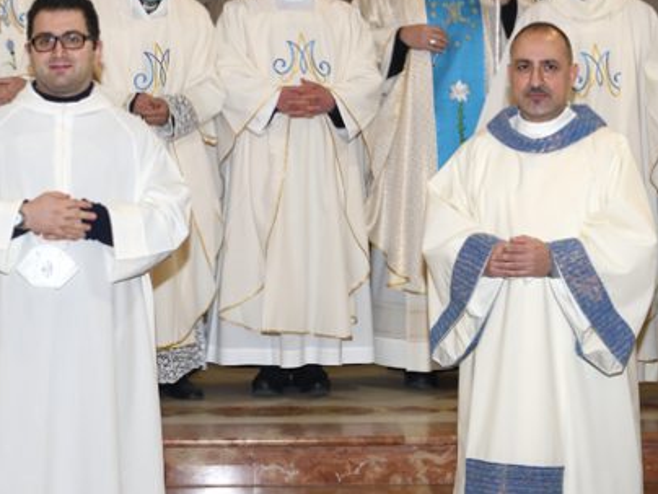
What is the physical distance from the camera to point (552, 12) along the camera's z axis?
7370 millimetres

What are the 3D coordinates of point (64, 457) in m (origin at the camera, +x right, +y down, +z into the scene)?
(-0.79, 0.63, 5.01)

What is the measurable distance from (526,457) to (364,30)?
2859 mm

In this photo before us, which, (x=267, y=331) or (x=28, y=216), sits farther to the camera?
(x=267, y=331)

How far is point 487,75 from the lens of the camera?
7.67 meters

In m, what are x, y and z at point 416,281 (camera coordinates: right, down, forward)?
(0.38, 0.15, 7.45)

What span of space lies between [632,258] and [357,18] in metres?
2.66

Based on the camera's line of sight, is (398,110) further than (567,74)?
Yes

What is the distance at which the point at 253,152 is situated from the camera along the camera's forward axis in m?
7.41

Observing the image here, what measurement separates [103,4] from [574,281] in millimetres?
3003

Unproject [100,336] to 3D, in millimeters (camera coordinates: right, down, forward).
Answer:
(-694, 272, 5067)

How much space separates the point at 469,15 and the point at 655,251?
8.77 feet

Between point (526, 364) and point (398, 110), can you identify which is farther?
point (398, 110)

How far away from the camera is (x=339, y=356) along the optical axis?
753cm

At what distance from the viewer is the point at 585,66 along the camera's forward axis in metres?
7.33

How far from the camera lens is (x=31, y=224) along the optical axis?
4932mm

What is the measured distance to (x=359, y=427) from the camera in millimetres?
6661

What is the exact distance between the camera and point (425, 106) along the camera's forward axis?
7654mm

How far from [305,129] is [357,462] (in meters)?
1.64

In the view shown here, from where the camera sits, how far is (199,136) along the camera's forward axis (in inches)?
287

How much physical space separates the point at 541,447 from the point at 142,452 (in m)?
1.22
